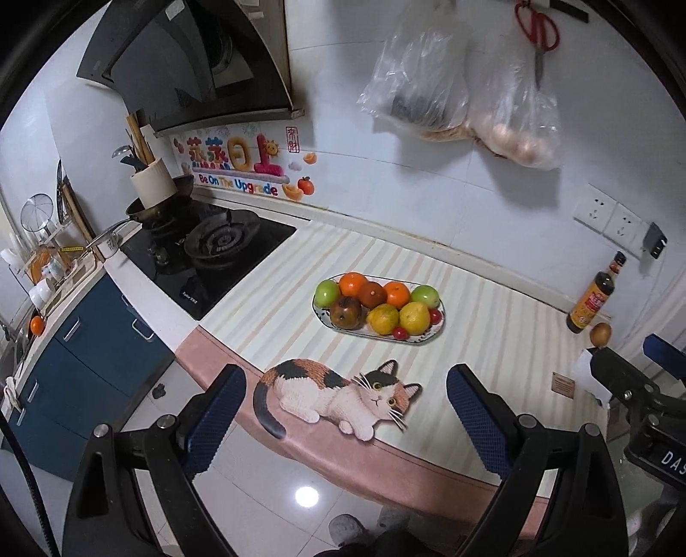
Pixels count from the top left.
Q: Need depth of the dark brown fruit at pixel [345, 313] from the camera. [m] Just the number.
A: 0.481
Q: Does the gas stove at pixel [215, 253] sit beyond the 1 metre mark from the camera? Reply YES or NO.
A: NO
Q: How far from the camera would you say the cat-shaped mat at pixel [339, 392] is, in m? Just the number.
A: 0.445
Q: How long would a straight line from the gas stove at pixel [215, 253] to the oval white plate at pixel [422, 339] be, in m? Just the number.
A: 0.594
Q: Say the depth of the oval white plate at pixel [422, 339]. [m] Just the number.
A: 0.488
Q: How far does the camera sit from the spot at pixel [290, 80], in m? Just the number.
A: 0.497
